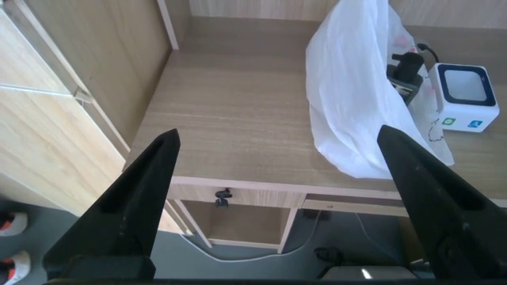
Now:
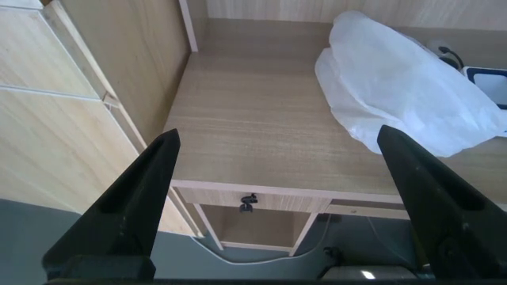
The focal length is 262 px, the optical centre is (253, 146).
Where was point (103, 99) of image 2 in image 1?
[74, 94]
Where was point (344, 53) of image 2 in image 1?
[318, 50]
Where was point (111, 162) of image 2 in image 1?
[91, 158]
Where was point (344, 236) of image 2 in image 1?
[332, 233]
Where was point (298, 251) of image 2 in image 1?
[285, 248]
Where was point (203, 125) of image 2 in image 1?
[179, 121]
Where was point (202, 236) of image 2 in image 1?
[191, 233]
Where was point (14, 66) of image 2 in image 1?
out of view
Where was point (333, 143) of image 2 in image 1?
[307, 139]
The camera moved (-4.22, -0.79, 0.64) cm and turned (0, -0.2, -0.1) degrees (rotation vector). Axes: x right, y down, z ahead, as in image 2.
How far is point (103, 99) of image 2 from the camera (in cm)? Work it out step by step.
Match in image 1: (74, 94)
Lens distortion: small
With the camera's turn undone = (74, 94) rotated by (0, 0.2, 0.1) degrees = (75, 94)
Shift in x = 75 - 103 = -28 px
Pixels from centre = 75 - 253 = -178 px
Depth = (focal length * move right - pixels from centre * move ahead) / shift = (262 * (-4.22) - (-178) * 0.64) / (-28) = (-1105.64 - (-113.92)) / (-28) = -991.72 / (-28) = 35.4 cm
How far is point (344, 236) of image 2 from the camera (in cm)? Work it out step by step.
Match in image 1: (332, 233)
Lens distortion: small
With the camera's turn undone = (332, 233) rotated by (0, 0.2, 0.1) degrees = (333, 233)
Shift in x = 333 - 344 = -11 px
Pixels from centre = 333 - 253 = 80 px
Depth = (focal length * move right - pixels from centre * move ahead) / shift = (262 * (-4.22) - 80 * 0.64) / (-11) = (-1105.64 - 51.2) / (-11) = -1156.84 / (-11) = 105.2 cm
